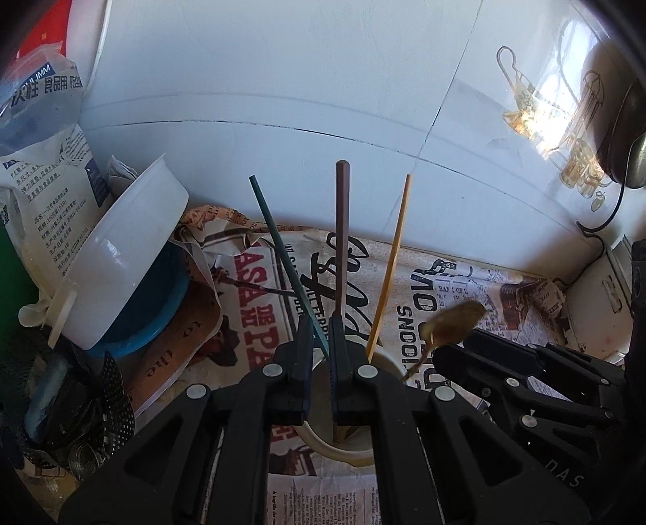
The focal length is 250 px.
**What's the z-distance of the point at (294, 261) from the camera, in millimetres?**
roughly 320 mm

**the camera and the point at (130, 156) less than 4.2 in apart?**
no

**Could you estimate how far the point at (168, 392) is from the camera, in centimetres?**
roughly 18.9 cm

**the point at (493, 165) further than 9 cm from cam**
yes

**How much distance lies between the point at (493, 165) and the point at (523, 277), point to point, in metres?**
roughly 0.250 m

